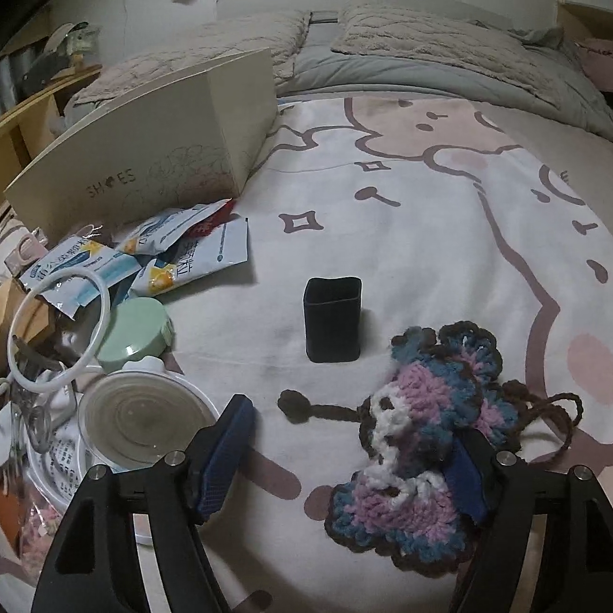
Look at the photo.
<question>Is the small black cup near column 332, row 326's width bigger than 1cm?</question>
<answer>Yep.</answer>
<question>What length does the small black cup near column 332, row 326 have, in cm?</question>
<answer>3.6cm.</answer>
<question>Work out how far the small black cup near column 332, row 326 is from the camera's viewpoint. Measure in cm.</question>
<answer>11.8cm.</answer>
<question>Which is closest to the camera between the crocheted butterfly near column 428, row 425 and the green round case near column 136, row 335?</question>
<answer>The crocheted butterfly.</answer>
